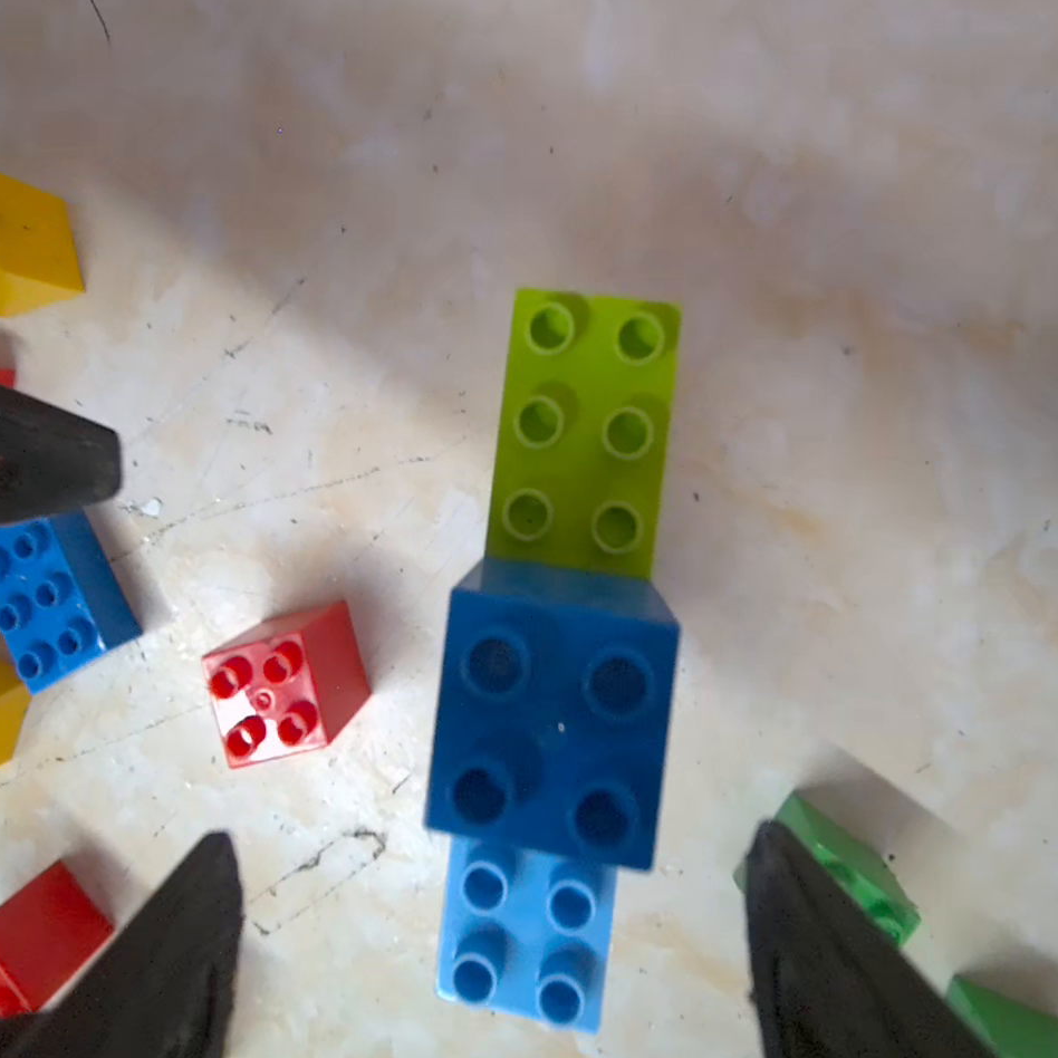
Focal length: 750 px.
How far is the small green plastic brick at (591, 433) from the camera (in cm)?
13.5
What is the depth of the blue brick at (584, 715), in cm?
10.1
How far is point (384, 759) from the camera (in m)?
0.247
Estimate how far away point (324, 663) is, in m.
0.221
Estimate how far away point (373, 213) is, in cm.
24.2
